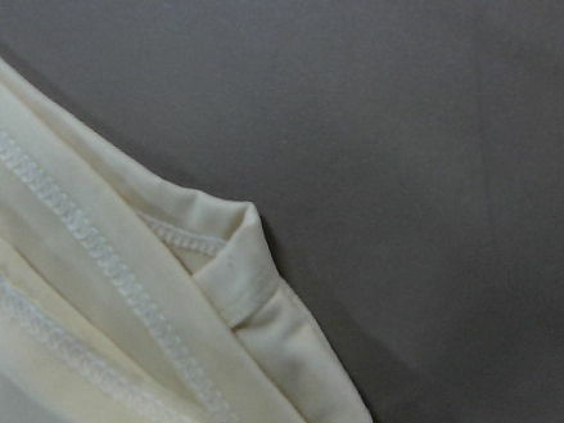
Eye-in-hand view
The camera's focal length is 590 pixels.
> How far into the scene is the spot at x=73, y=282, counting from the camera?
0.173 meters
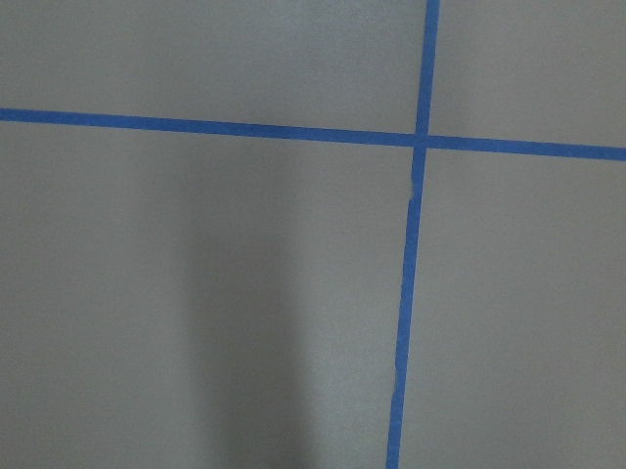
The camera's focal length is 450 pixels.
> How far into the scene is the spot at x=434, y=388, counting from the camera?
0.364 meters
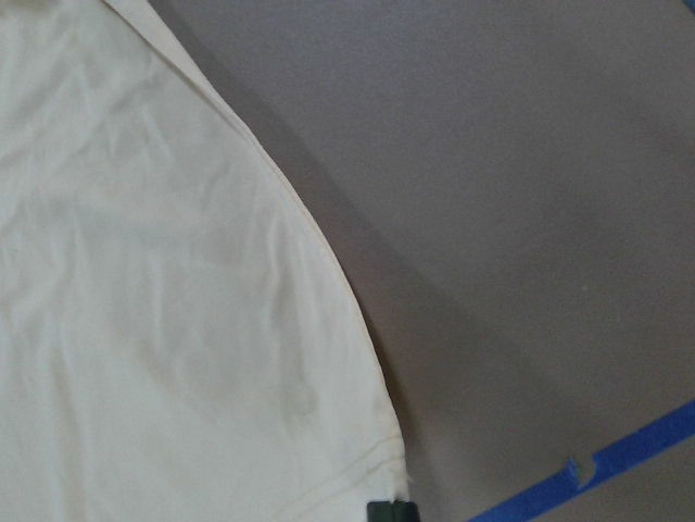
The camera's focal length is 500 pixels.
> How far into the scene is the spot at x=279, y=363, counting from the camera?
0.215 meters
